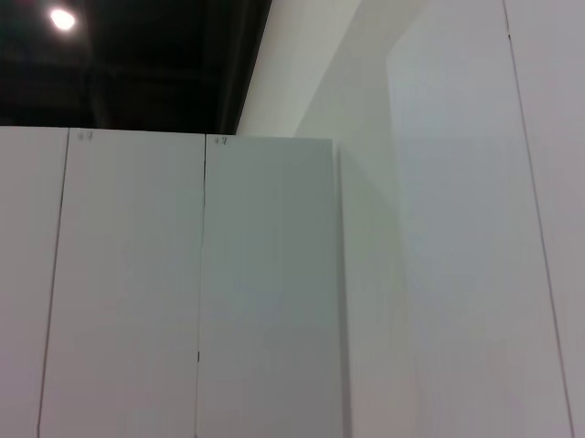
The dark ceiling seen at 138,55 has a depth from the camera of 539 centimeters.
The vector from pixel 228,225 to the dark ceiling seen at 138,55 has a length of 454 centimeters.
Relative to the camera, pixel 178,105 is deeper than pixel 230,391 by 470 centimeters.
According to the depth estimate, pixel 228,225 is 138 centimeters from the camera.
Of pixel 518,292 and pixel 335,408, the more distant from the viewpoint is pixel 335,408.
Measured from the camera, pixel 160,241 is 138 centimeters away.
